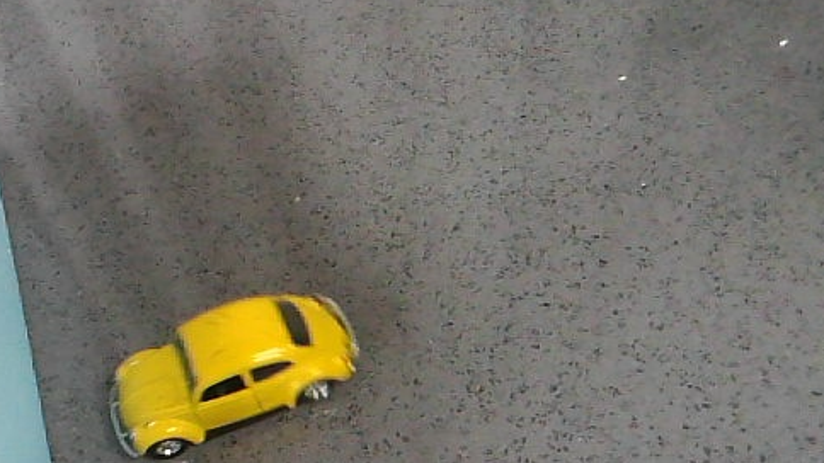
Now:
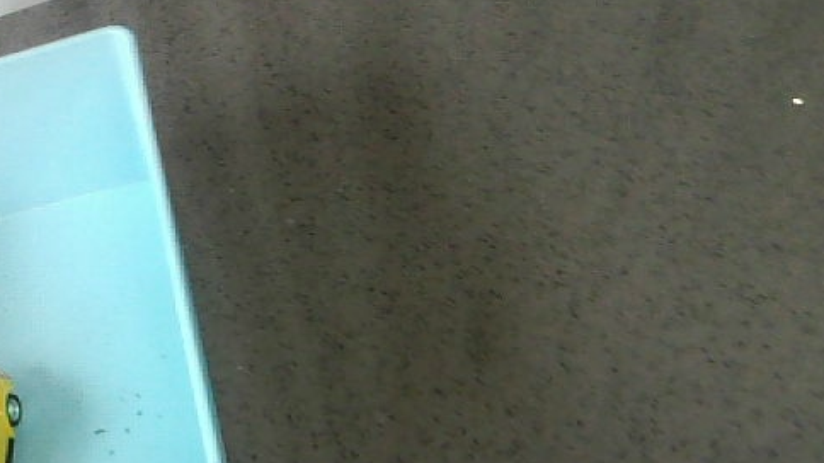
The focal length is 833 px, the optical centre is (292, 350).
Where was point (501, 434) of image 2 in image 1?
[337, 401]
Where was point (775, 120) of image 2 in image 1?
[602, 68]
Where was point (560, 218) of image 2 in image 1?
[394, 183]
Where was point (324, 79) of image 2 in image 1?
[158, 77]
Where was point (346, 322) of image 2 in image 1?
[178, 307]
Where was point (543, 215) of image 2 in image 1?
[377, 182]
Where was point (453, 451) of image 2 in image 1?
[288, 424]
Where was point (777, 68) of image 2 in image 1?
[601, 22]
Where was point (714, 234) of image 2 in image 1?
[545, 181]
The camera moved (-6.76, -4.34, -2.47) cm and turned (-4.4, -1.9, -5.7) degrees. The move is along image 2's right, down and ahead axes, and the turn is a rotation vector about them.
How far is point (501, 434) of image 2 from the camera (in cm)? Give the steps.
In image 1: (337, 401)
Lens distortion: small
Corrected for the turn = (337, 401) rotated by (4.4, 1.9, 5.7) degrees = (363, 343)
Parallax in x = 363 - 501 = -138 px
Pixels from centre = 363 - 292 = 71 px
Depth = (focal length · move right - pixels from centre · move ahead) / parallax = (833 · (-6.76) - 71 · (-2.47)) / (-138) = (-5631.08 - (-175.37)) / (-138) = -5455.71 / (-138) = 39.5 cm
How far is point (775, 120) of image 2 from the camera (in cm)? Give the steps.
In image 1: (602, 68)
Lens distortion: small
Corrected for the turn = (602, 68) rotated by (4.4, 1.9, 5.7) degrees = (674, 26)
Parallax in x = 674 - 775 = -101 px
Pixels from centre = 674 - 292 = 382 px
Depth = (focal length · move right - pixels from centre · move ahead) / parallax = (833 · (-6.76) - 382 · (-2.47)) / (-101) = (-5631.08 - (-943.54)) / (-101) = -4687.54 / (-101) = 46.4 cm
